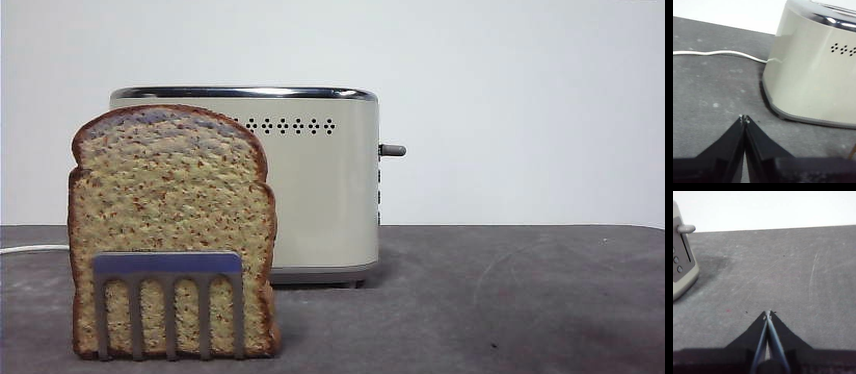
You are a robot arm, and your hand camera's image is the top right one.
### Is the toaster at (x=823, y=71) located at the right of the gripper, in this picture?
yes

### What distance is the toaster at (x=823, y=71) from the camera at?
roughly 25.9 cm

